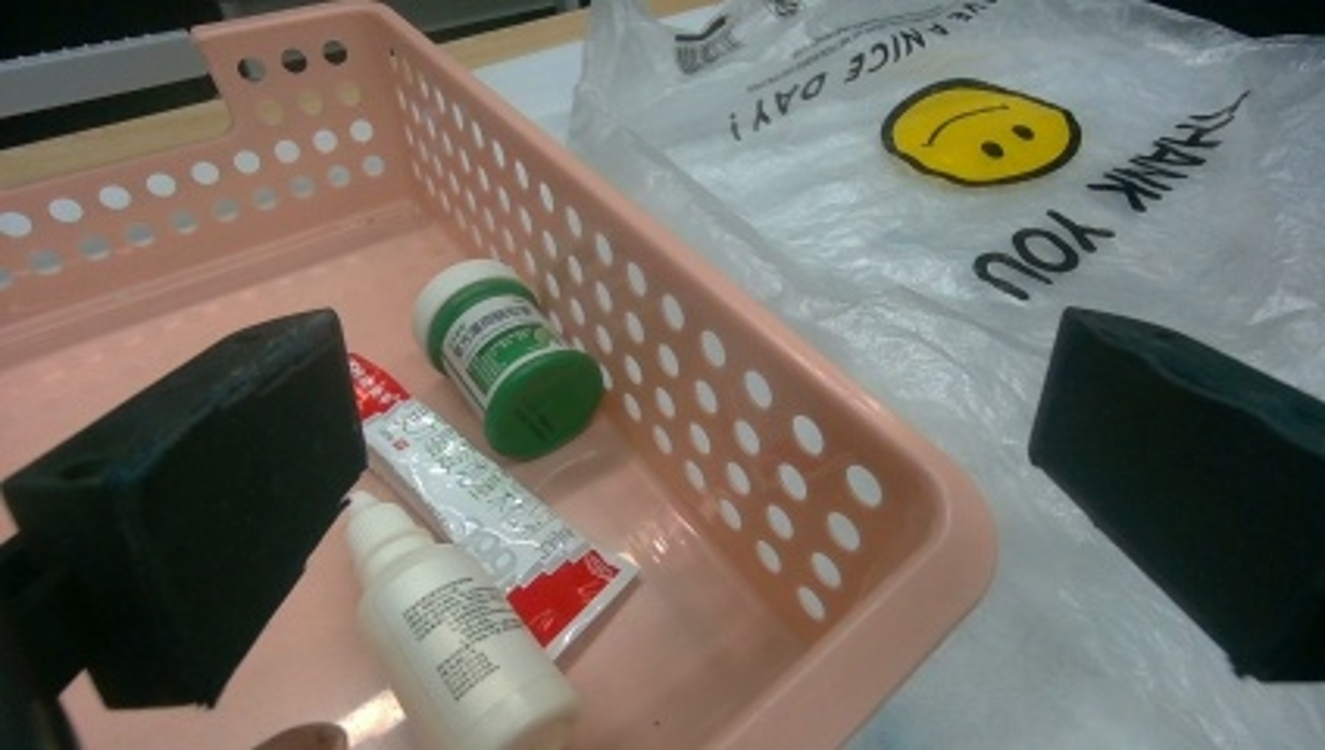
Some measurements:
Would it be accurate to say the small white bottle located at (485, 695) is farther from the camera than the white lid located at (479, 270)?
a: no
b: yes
a: no
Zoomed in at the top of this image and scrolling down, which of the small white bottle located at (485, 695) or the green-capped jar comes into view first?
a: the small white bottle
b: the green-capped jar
b: the green-capped jar
